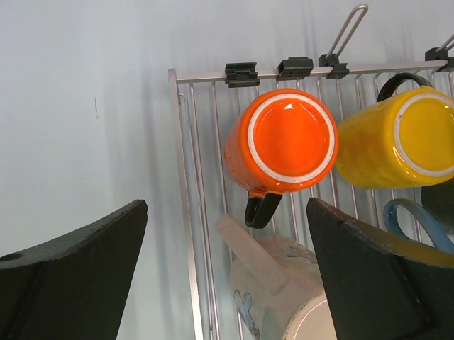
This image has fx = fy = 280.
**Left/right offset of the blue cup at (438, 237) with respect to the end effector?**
I'd say 18 cm right.

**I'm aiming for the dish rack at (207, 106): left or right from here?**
Left, judging by the image.

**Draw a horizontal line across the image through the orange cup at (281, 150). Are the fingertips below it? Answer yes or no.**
Yes.

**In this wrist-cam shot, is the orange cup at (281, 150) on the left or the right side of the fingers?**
The orange cup at (281, 150)? right.

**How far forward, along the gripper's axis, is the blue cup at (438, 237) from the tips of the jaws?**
2 cm ahead.

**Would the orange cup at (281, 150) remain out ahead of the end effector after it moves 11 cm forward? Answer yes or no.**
no

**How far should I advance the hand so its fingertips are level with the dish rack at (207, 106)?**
19 cm more.

